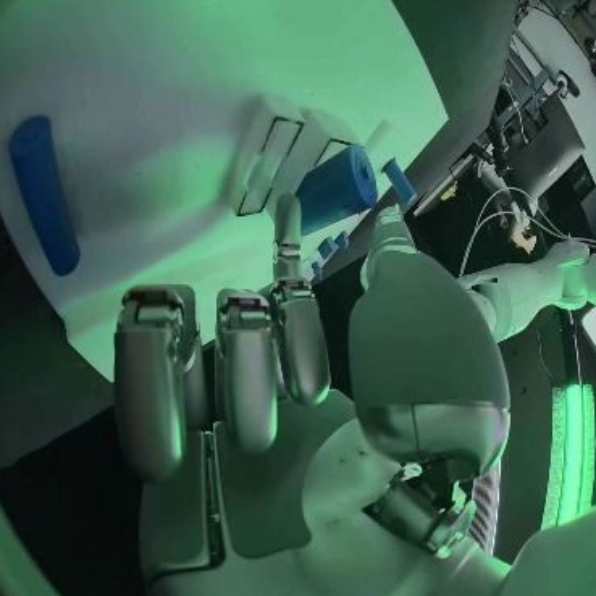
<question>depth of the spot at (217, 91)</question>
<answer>2.6 inches</answer>
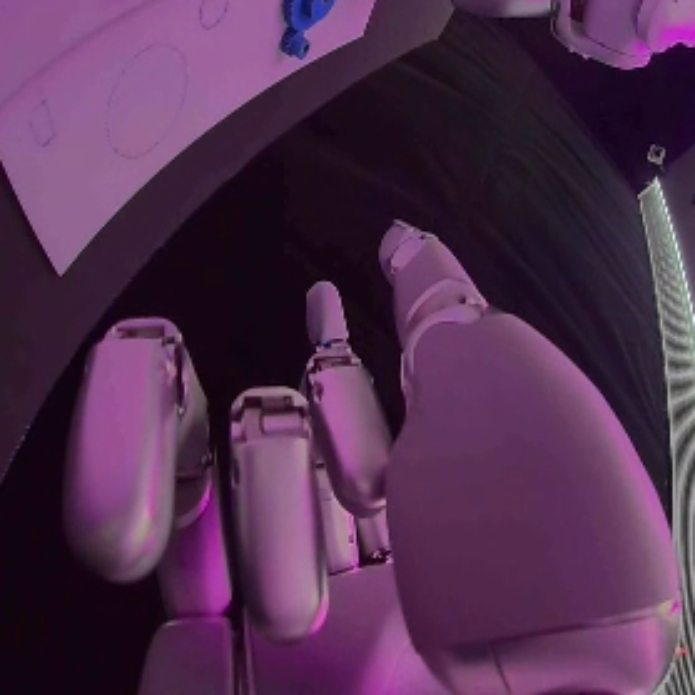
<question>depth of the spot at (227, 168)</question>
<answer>13.0 inches</answer>
